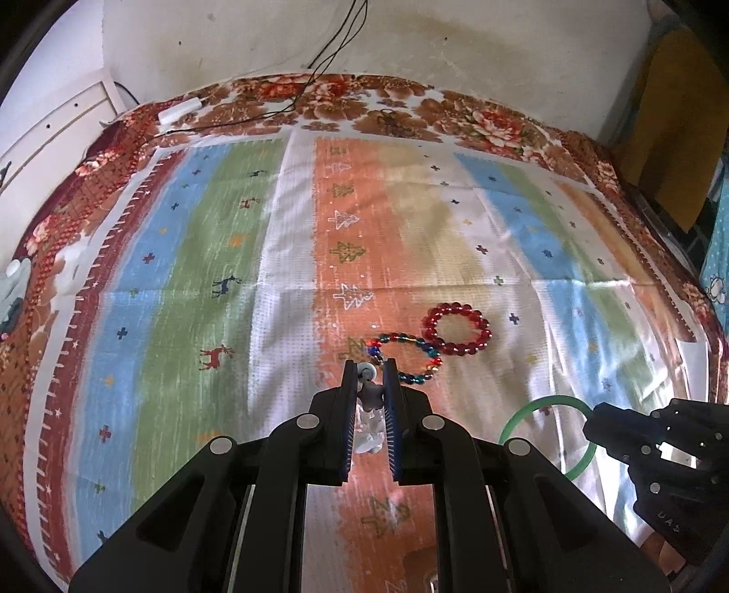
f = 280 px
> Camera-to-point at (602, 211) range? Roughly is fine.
62 cm
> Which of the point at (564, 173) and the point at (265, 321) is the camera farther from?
The point at (564, 173)
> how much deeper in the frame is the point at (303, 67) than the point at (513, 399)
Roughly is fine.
39 cm
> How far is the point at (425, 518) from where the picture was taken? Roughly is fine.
18 cm
